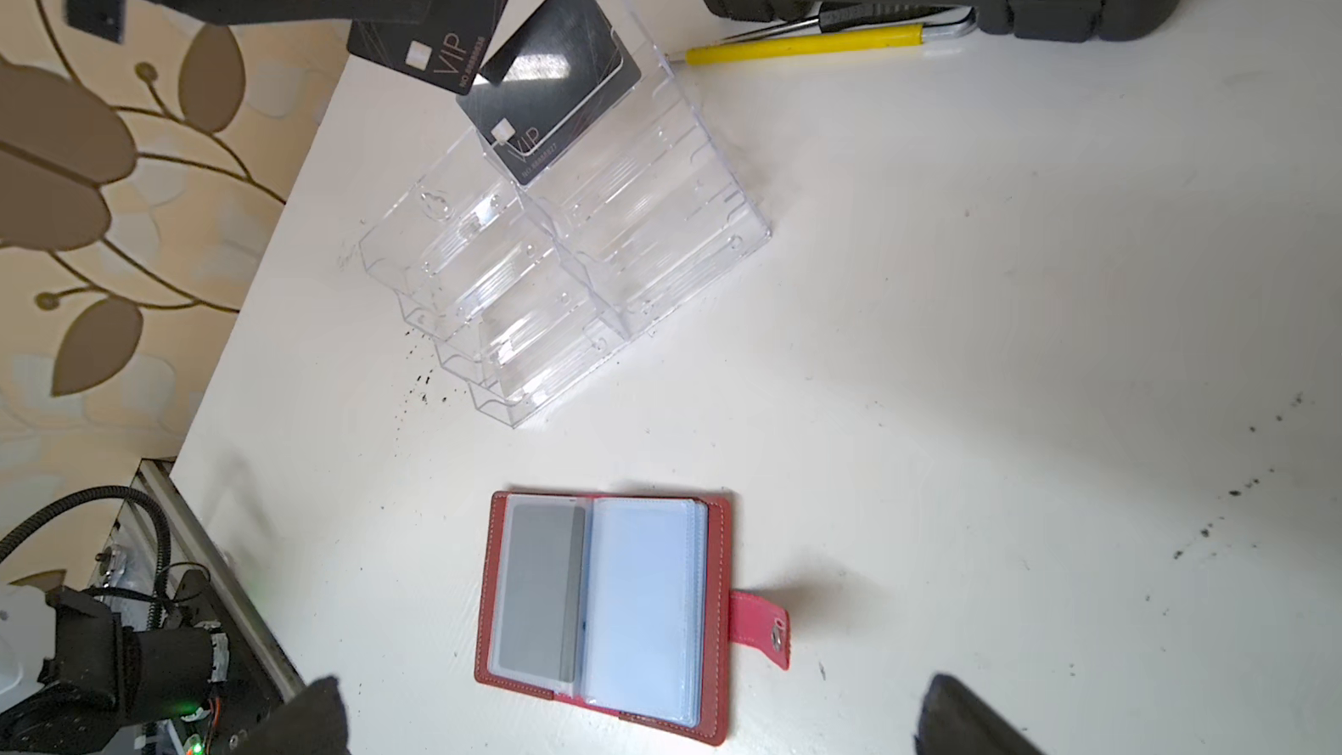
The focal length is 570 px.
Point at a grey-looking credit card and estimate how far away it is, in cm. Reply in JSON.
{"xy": [545, 526], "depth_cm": 32.6}
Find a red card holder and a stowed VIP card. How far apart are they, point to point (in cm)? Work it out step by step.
Red card holder: at (743, 618), depth: about 26.2 cm
Stowed VIP card: at (562, 70), depth: about 27.7 cm
Offset in the image plane: about 25.7 cm
Depth offset = 27.7 - 26.2 = 1.5 cm
Distance = sqrt(offset in the image plane^2 + depth offset^2) = sqrt(25.7^2 + 1.5^2) = 25.7 cm
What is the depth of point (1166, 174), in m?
0.222
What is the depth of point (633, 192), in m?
0.356
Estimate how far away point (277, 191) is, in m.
0.687
